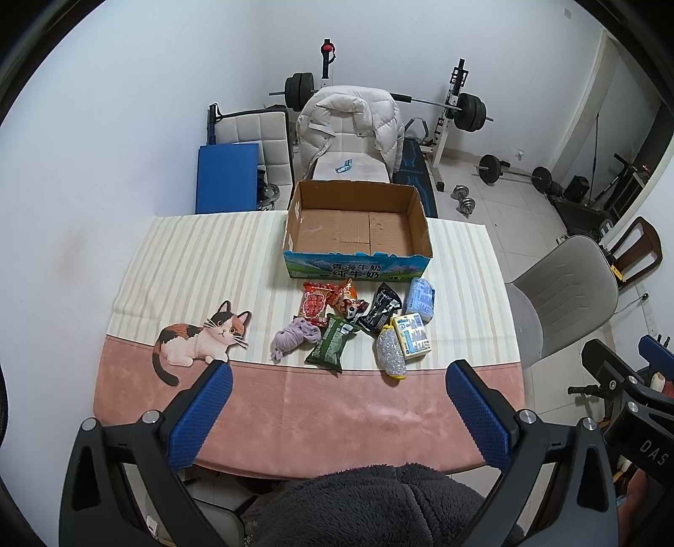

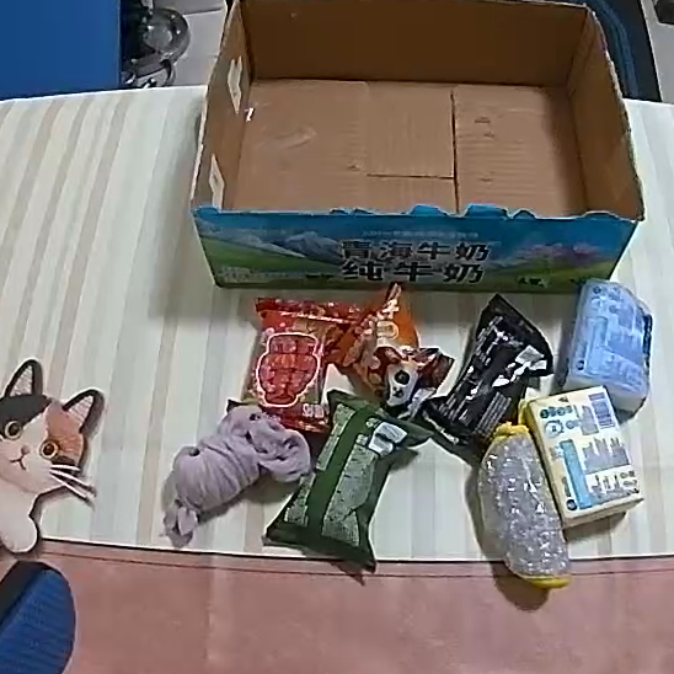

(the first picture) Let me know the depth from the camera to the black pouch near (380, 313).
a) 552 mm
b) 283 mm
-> a) 552 mm
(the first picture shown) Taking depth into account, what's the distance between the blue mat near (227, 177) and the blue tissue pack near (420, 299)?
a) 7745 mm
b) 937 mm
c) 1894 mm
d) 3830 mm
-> b) 937 mm
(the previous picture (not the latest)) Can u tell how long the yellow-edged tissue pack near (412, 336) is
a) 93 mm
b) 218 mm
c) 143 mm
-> a) 93 mm
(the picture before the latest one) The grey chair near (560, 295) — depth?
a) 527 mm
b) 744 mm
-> b) 744 mm
